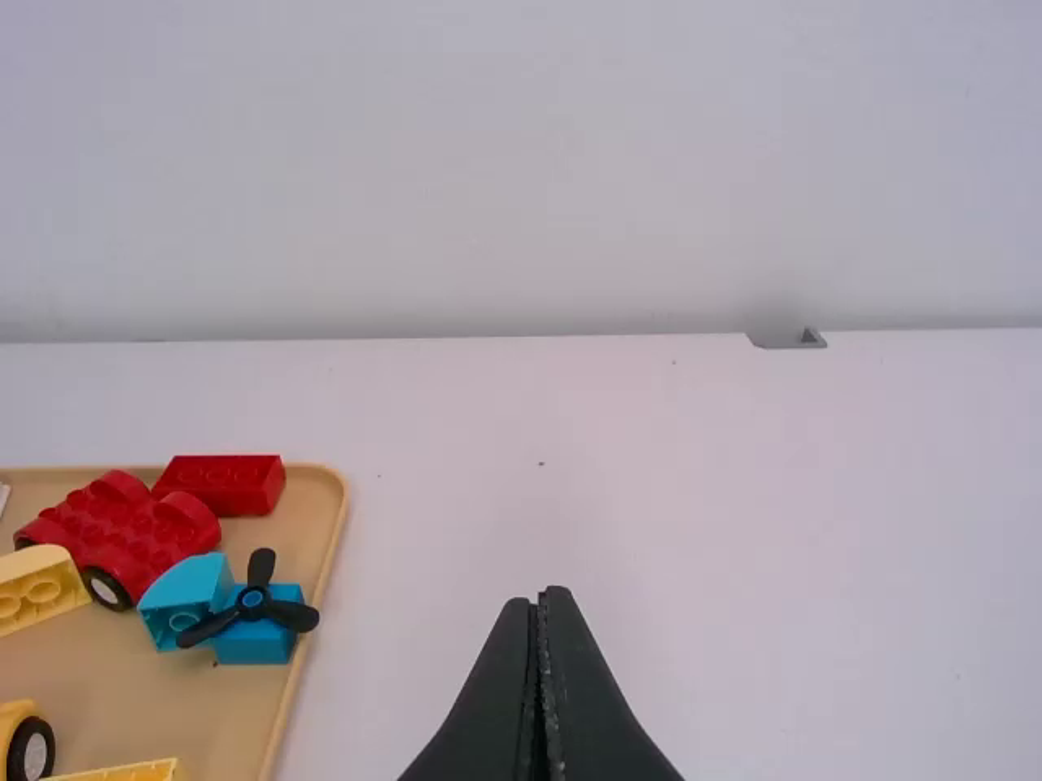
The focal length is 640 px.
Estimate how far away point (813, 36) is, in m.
0.471
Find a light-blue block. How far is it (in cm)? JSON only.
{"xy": [197, 586], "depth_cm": 29.0}
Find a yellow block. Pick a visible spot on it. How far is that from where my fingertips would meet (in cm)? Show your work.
Where the fingertips would meet: pixel (538, 627), depth ≈ 9.5 cm
Yellow block: pixel (41, 586), depth ≈ 30.6 cm
Forward = object depth - fingertip depth = 30.6 - 9.5 = 21.1 cm
Right of the fingertips ≈ -24.1 cm
Down from the fingertips ≈ 5.8 cm
Straight-line distance = √(forward² + right² + down²) = √(21.1² + (-24.1)² + 5.8²) = 32.6 cm
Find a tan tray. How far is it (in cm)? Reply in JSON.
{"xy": [121, 703], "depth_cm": 27.5}
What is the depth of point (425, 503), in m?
0.388
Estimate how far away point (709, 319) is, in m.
0.597
